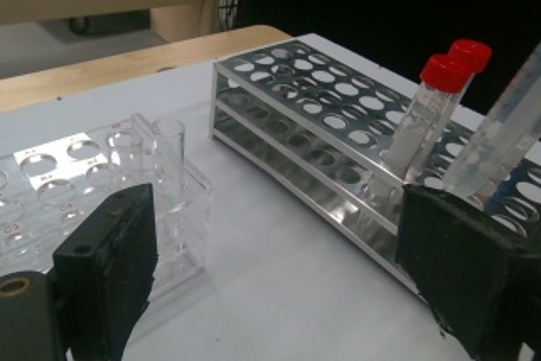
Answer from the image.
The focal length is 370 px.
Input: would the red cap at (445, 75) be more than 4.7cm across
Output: no
